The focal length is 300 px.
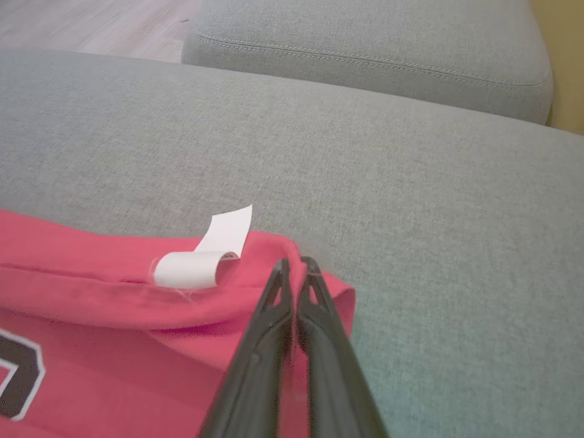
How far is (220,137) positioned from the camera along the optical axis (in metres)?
0.24

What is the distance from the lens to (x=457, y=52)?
0.40 meters

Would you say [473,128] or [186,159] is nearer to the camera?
[186,159]

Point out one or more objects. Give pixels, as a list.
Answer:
- white label [209,258]

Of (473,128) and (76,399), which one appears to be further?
(473,128)

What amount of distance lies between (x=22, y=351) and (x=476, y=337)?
0.792 ft

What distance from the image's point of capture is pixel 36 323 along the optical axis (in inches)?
6.05

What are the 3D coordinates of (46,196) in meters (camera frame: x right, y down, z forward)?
(-0.169, -0.016, 0.204)

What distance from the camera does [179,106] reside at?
26.9 centimetres

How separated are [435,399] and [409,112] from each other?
0.24 meters

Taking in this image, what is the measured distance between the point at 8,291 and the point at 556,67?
2.170 feet

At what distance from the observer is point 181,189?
0.21m

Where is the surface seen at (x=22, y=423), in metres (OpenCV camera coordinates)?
(-0.128, 0.097, 0.128)

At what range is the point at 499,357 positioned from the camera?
15.1 centimetres

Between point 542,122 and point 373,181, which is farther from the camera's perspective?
point 542,122

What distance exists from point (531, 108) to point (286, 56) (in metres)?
0.34

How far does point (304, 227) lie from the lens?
0.629 ft

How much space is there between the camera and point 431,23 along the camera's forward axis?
42.2 centimetres
